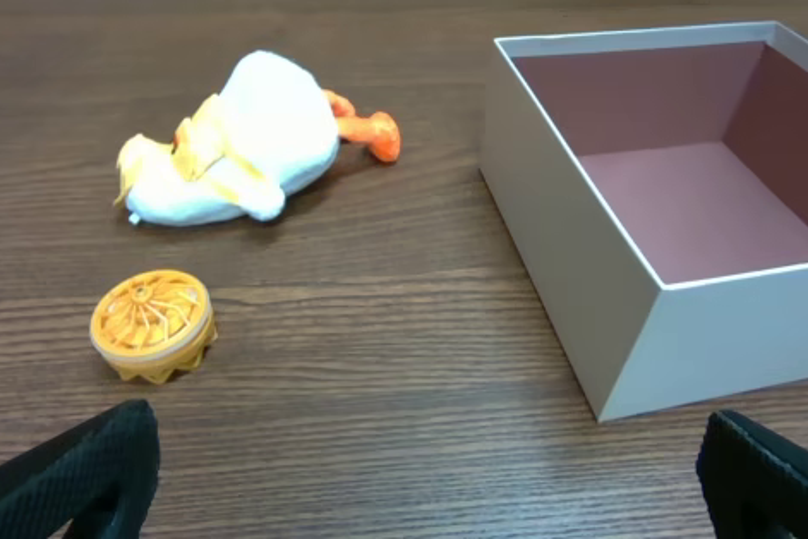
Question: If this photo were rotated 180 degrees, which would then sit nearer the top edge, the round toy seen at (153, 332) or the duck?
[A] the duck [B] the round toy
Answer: [B] the round toy

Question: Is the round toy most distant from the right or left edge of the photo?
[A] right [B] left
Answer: [A] right

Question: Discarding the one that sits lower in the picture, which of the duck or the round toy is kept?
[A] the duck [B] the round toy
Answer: [A] the duck

